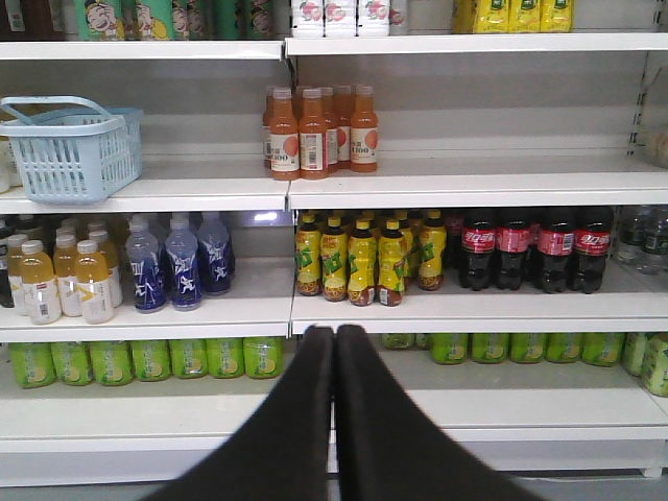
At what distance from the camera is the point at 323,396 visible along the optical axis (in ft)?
0.283

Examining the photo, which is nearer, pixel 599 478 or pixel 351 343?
pixel 351 343

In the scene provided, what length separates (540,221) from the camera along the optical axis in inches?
49.53

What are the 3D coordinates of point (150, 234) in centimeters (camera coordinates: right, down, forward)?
(-40.8, -0.2, 117.3)

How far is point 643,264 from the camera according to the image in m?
1.394

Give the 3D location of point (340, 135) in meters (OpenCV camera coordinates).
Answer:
(0.022, -0.238, 1.228)

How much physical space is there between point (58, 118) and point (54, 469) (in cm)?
81.4

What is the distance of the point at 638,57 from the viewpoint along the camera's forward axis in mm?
1301

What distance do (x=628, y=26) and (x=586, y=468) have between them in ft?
3.544

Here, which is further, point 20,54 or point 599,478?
point 599,478

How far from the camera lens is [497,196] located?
1.057 metres

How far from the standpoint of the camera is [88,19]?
3.126 feet

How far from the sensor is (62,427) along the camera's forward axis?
47.82 inches

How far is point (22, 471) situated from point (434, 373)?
1034mm

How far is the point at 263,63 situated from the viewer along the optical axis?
1305mm

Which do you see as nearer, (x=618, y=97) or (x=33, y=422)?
(x=33, y=422)

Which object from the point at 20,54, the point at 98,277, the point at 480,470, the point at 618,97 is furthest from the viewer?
the point at 618,97

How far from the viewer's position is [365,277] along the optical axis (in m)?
1.193

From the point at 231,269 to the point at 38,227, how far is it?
459 millimetres

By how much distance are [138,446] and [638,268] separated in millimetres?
1339

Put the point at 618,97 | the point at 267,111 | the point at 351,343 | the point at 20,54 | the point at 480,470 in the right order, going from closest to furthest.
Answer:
1. the point at 480,470
2. the point at 351,343
3. the point at 20,54
4. the point at 267,111
5. the point at 618,97

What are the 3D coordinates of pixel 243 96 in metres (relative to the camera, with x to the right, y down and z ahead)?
(-0.225, -0.356, 1.330)

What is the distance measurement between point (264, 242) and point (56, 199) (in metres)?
0.588
